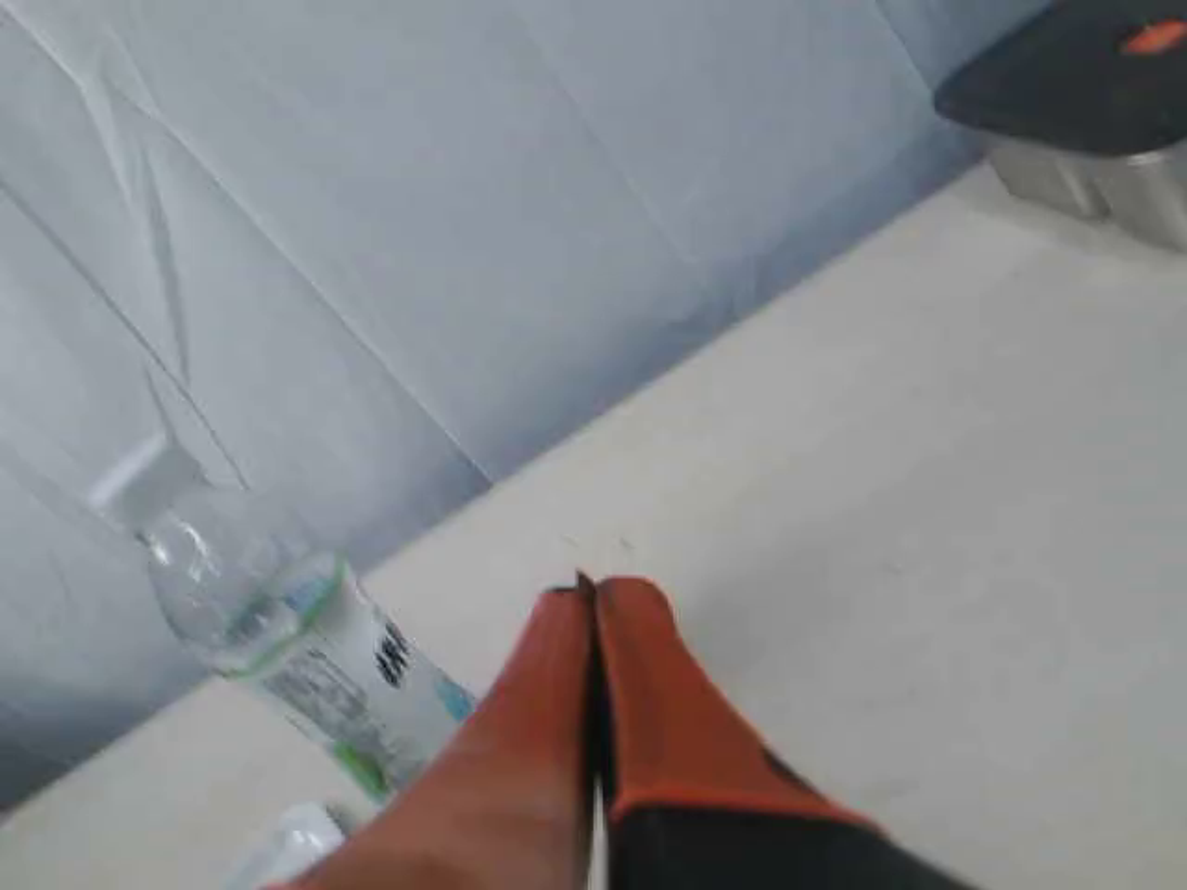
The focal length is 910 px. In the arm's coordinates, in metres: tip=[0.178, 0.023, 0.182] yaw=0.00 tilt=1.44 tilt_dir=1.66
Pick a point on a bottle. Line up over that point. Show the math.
Bottle: pixel (297, 648)
Going straight down, the gripper lands: below the picture
Offset right in the picture ≈ -0.199 m
Offset up in the picture ≈ 0.195 m
Picture right, in the arm's axes = (cos(yaw), sin(yaw)) = (cos(0.00), sin(0.00)) = (1.000, 0.000)
Picture up, in the arm's axes = (-sin(yaw), cos(yaw)) = (0.000, 1.000)
Move = offset right × picture right + offset up × picture up = -0.199 × (1.000, 0.000) + 0.195 × (0.000, 1.000) = (-0.199, 0.195) m
Goal = tip + move = (0.178, 0.023) + (-0.199, 0.195) = (-0.021, 0.218) m
Length of the move = √((-0.199)² + 0.195²) = 0.279 m
Lined up before moving (within 0.02 m)? 0.279 ≥ 0.02, so no
